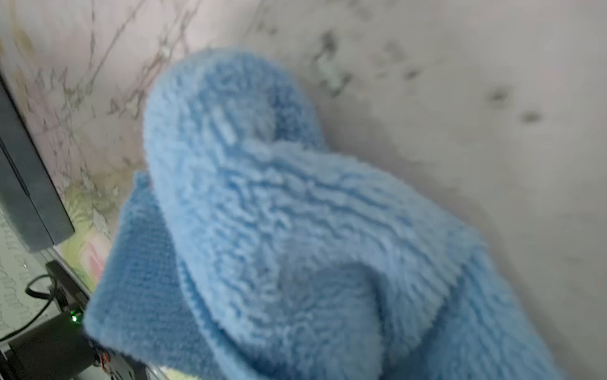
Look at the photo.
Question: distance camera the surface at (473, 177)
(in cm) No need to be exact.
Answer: 6 cm.

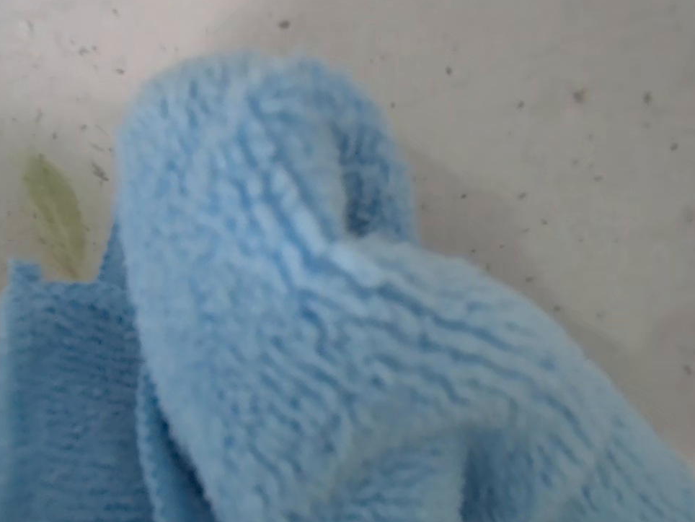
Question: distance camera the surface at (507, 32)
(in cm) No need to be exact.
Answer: 9 cm.

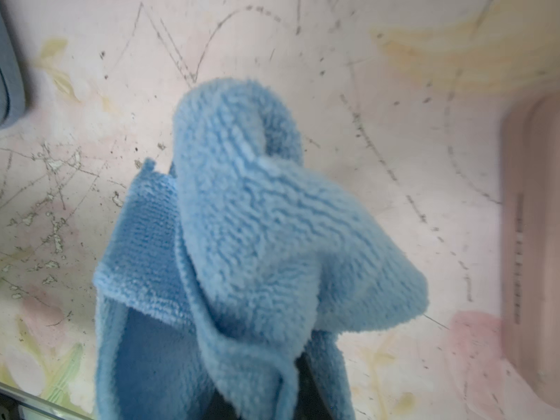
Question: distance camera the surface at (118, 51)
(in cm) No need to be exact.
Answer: 16 cm.

